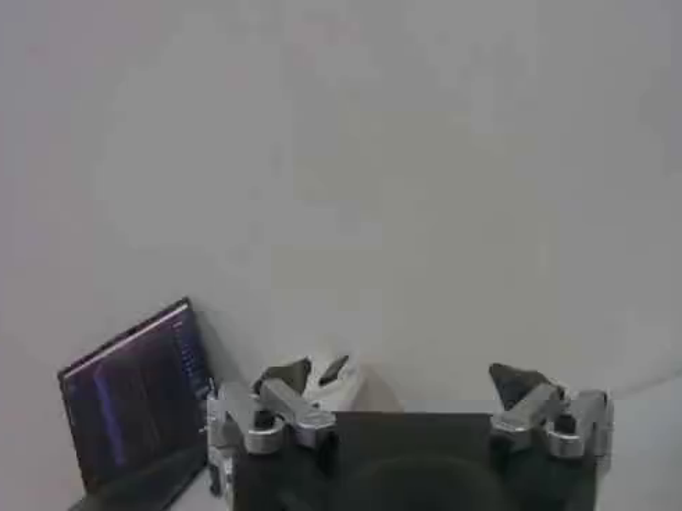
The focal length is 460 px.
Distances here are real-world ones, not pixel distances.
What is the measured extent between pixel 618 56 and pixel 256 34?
52.4 cm

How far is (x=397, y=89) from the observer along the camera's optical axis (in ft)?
2.21

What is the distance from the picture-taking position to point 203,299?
33.46 inches

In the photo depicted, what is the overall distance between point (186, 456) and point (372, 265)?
43.8cm

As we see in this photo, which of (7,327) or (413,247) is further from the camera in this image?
(7,327)

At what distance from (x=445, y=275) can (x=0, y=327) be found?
3.013 feet

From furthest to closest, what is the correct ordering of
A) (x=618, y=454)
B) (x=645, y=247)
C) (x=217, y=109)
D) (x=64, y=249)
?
1. (x=64, y=249)
2. (x=217, y=109)
3. (x=645, y=247)
4. (x=618, y=454)

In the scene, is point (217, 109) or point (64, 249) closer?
point (217, 109)

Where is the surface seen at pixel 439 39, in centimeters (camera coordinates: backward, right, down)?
(-64.1, 14.1, -30.6)

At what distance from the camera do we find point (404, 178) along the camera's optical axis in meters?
0.70

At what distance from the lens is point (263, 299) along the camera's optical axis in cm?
81.4

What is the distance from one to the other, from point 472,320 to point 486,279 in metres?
0.07

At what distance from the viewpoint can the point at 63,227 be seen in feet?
2.99

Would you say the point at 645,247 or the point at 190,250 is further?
the point at 190,250

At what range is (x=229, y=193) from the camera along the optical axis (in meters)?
0.80

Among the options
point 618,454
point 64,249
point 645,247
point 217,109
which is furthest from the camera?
point 64,249

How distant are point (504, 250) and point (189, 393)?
590mm

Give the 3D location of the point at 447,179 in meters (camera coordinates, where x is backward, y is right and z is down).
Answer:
(-0.677, 0.161, -0.113)

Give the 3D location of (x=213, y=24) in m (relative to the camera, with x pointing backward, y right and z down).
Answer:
(-0.746, -0.200, -0.365)

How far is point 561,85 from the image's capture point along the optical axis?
602mm

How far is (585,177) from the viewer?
61.4cm

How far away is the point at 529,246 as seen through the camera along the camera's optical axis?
0.66 metres

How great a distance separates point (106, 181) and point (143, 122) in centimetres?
13.4
